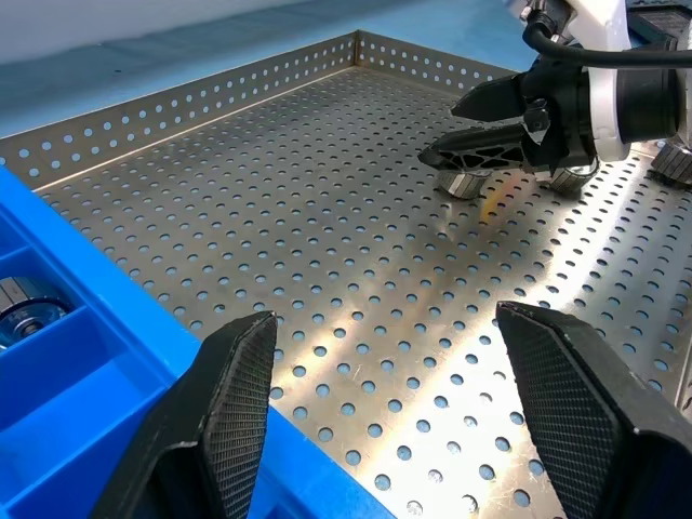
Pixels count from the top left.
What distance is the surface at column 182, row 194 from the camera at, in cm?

30.7

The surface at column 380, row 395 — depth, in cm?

19.9

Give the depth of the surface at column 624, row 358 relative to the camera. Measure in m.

0.221

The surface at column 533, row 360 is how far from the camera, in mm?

89

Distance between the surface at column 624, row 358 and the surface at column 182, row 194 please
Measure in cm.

29.5

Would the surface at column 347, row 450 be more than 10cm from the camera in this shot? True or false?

True

